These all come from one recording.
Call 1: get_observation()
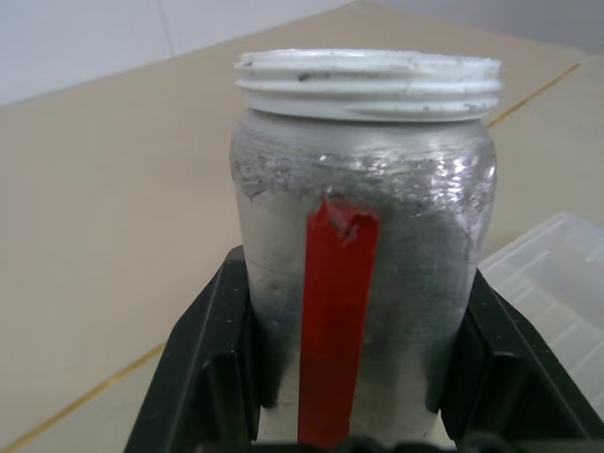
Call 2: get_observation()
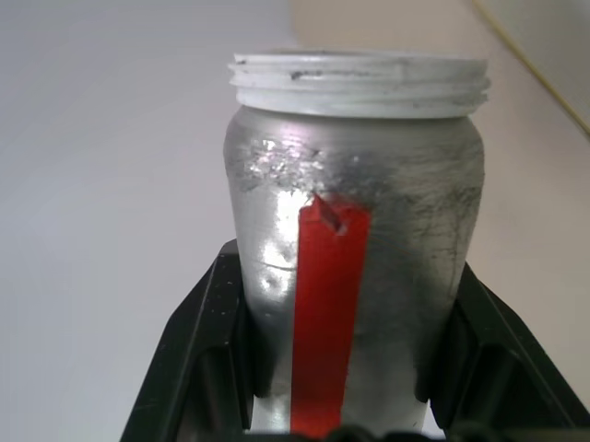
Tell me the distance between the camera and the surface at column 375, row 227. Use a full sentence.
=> Along the camera's viewing axis, the surface at column 375, row 227 is 5.4 cm out.
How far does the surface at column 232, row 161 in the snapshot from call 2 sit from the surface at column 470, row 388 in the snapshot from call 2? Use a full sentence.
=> The straight-line distance between the surface at column 470, row 388 in the snapshot from call 2 and the surface at column 232, row 161 in the snapshot from call 2 is 5.7 cm.
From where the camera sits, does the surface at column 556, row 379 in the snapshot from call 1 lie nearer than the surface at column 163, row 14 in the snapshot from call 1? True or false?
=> true
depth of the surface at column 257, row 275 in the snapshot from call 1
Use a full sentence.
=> The image puts the surface at column 257, row 275 in the snapshot from call 1 at a depth of 6.3 cm.
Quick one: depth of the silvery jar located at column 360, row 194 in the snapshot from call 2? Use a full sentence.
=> The camera sees the silvery jar located at column 360, row 194 in the snapshot from call 2 at a depth of 5.3 cm.
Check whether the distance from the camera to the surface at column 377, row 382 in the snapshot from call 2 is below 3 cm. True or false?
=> false
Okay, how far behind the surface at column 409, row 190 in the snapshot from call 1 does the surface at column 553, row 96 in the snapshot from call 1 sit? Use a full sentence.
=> Taking the surface at column 409, row 190 in the snapshot from call 1 as the reference, the surface at column 553, row 96 in the snapshot from call 1 is farther away by 37.1 cm.
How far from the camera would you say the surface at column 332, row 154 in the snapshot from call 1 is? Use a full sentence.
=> The camera is separated from the surface at column 332, row 154 in the snapshot from call 1 by 5.5 cm.
